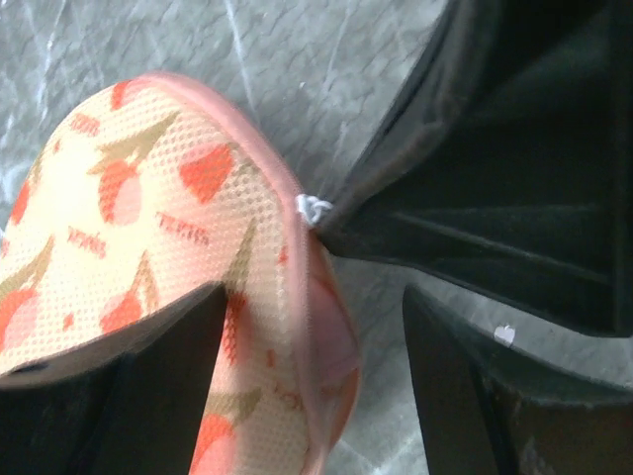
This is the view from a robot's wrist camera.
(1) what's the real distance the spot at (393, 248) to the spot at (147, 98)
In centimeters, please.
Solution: about 10.3 cm
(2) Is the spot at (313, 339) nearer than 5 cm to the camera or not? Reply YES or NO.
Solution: NO
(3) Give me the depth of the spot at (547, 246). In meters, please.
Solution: about 0.078 m
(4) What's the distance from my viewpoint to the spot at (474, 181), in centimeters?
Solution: about 8.2 cm
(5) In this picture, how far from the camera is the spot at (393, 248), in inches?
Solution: about 4.4 in
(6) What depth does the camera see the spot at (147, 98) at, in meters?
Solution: about 0.153 m
